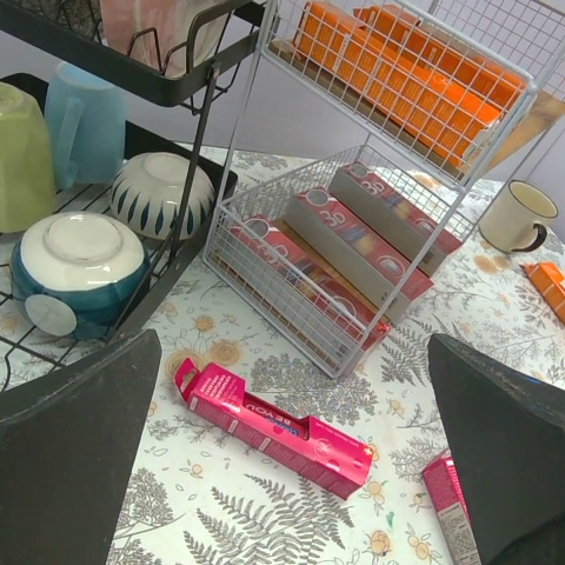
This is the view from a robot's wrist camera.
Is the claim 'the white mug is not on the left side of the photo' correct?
yes
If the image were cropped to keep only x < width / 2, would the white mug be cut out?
yes
